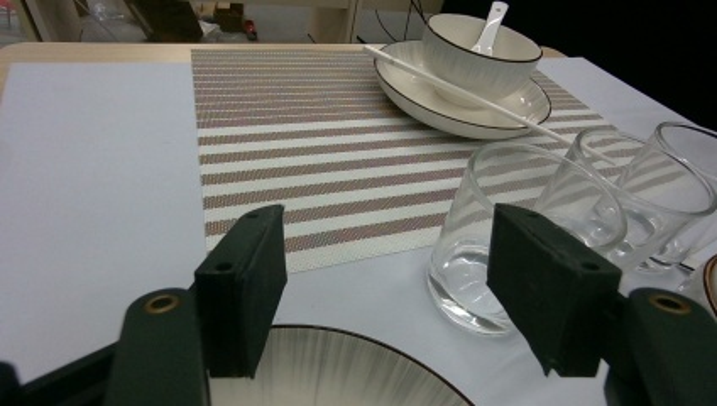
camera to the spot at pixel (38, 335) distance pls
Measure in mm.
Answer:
about 167 millimeters
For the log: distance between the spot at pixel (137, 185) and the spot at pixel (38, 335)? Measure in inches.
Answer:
about 4.1 inches
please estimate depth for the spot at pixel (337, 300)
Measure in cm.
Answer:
about 20.7 centimeters
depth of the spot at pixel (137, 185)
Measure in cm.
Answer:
about 24.0 centimeters
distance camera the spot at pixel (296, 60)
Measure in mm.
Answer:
about 409 millimeters
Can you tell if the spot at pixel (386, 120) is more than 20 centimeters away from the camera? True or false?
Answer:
true
